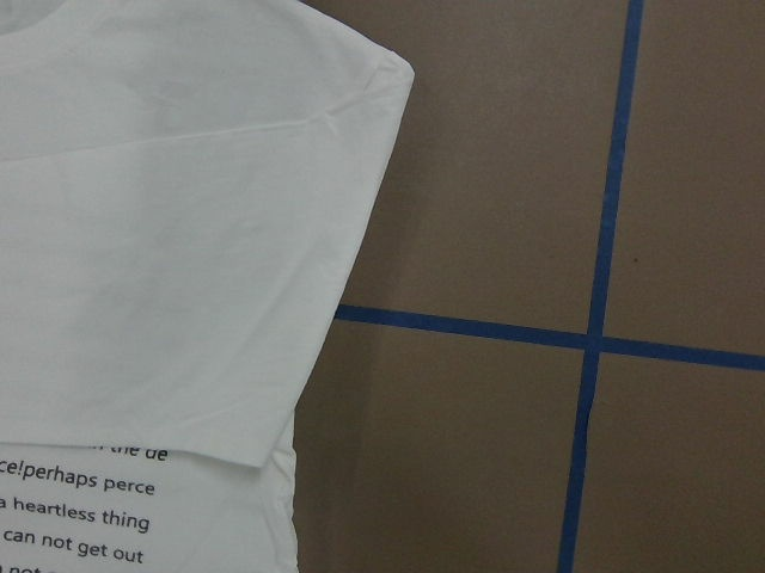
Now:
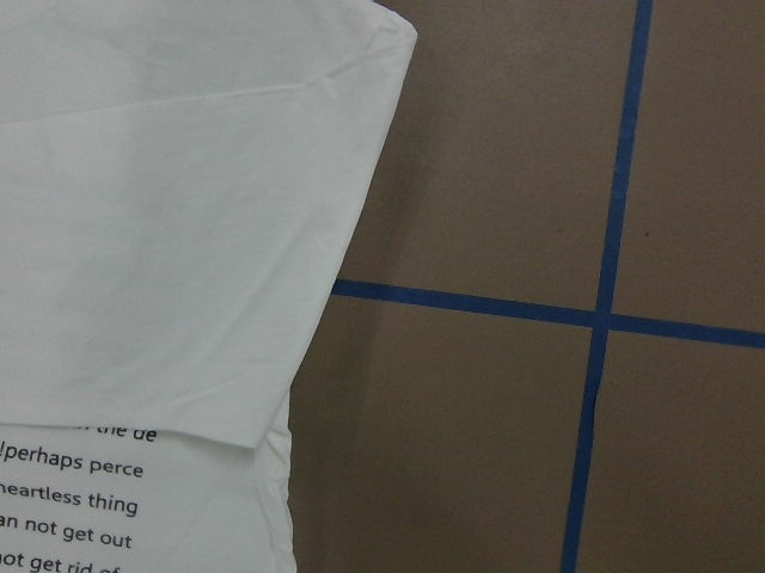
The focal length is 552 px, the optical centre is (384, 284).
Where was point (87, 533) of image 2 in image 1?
[101, 548]
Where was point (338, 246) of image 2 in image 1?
[340, 274]
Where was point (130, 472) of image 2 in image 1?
[142, 489]
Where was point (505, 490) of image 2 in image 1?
[501, 506]
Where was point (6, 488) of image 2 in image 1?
[24, 506]
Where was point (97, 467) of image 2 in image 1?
[111, 485]
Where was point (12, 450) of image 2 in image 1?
[30, 469]
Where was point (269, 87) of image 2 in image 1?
[275, 124]
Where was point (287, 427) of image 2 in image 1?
[292, 447]
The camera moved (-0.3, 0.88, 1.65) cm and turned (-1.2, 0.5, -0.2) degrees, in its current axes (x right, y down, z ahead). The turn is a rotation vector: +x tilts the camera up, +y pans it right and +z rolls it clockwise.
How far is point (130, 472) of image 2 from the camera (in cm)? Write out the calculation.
Match in image 1: (142, 489)
Lens distortion: small
Without the rotation = (142, 489) rotated by (1.2, -0.5, 0.2) degrees = (137, 476)
Shift in x = 137 - 130 = 7 px, too small to triangulate
Estimated depth ≈ 32.3 cm
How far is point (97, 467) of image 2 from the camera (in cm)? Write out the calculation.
Match in image 1: (111, 485)
Lens distortion: small
Without the rotation = (111, 485) rotated by (1.2, -0.5, 0.2) degrees = (106, 472)
Shift in x = 106 - 97 = 9 px, too small to triangulate
Estimated depth ≈ 32.3 cm
